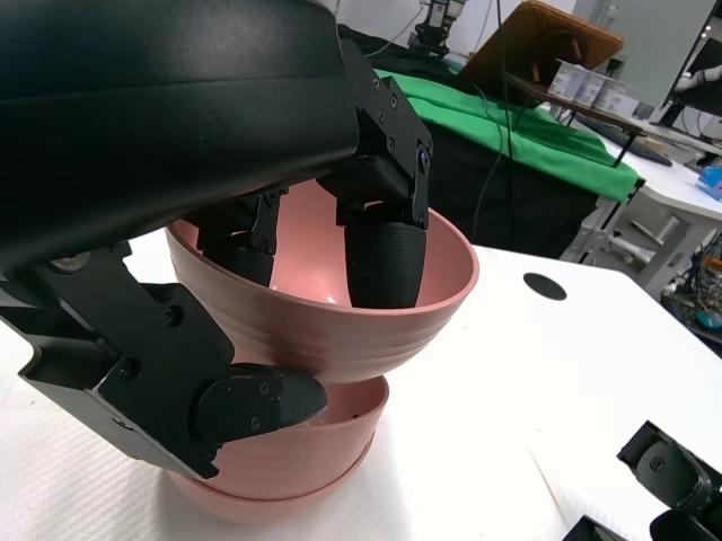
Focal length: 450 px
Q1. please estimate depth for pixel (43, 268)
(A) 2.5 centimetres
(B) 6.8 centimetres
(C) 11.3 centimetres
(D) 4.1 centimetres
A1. (B) 6.8 centimetres

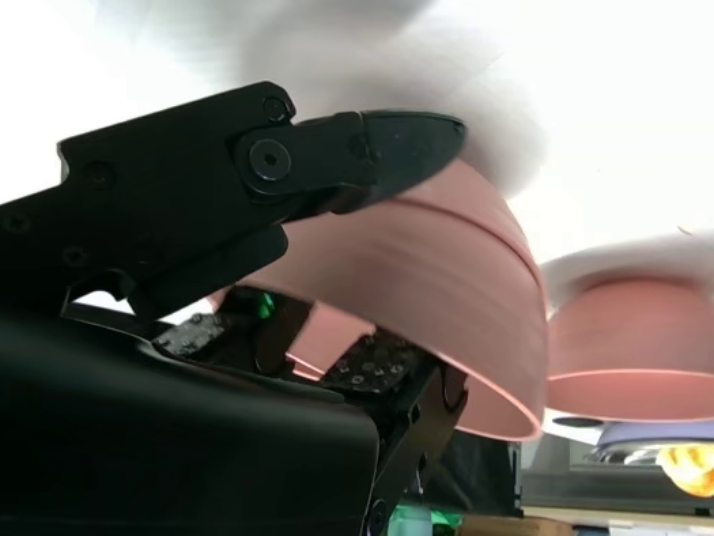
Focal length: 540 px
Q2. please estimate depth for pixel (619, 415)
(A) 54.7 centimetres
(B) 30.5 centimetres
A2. (B) 30.5 centimetres

